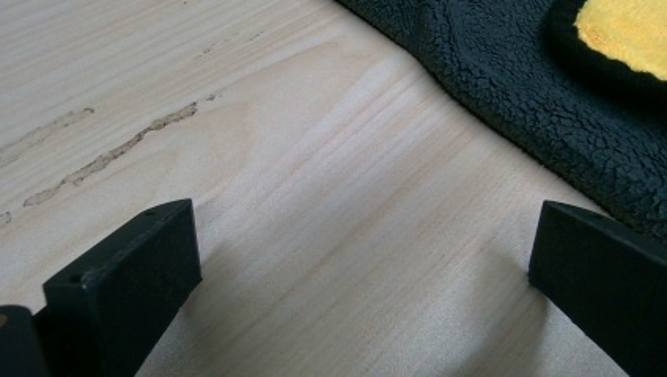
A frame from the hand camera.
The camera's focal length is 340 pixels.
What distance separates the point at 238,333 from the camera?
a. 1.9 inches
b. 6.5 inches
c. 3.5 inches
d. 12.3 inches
c
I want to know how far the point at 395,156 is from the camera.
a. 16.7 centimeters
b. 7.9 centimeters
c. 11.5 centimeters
c
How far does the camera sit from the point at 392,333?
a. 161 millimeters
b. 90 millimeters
b
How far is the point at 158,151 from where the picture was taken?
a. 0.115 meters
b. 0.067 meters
a
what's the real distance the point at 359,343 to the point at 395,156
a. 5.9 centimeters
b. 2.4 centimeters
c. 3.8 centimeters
a
